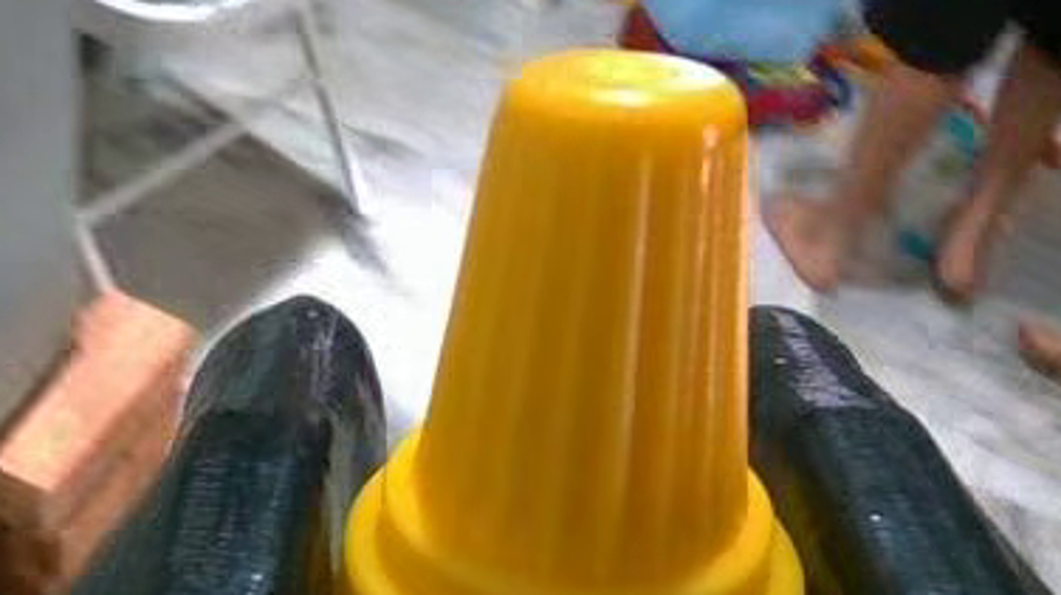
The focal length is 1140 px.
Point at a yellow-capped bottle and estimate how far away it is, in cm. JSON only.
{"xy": [557, 559], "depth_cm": 6.1}
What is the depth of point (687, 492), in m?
0.062
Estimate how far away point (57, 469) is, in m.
0.804
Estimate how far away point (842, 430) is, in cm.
7.5
